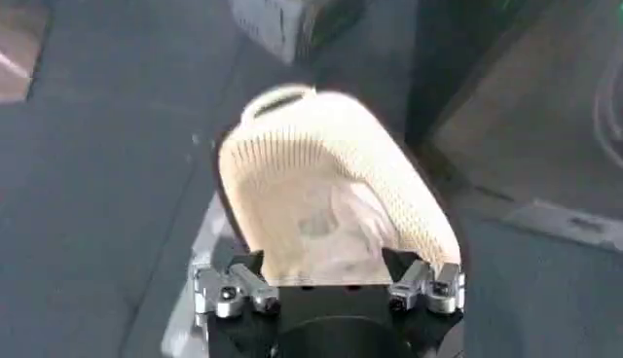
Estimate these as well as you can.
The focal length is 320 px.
[INFO] the spot at pixel (544,240) distance from viewpoint: 635 mm
[INFO] camera-to-spot at pixel (301,29) distance: 699 mm
[INFO] the spot at pixel (596,151) depth: 422 mm
[INFO] deeper of the spot at pixel (414,59) and the spot at pixel (468,235): the spot at pixel (414,59)
[INFO] dist the spot at pixel (544,240) to the spot at pixel (596,151): 279 mm
[INFO] the spot at pixel (414,59) ↔ the spot at pixel (468,235) distance: 519 mm
[INFO] sensor-to-spot at pixel (98,276) distance: 594 mm
[INFO] line length the spot at pixel (301,29) to the spot at pixel (98,276): 640 mm
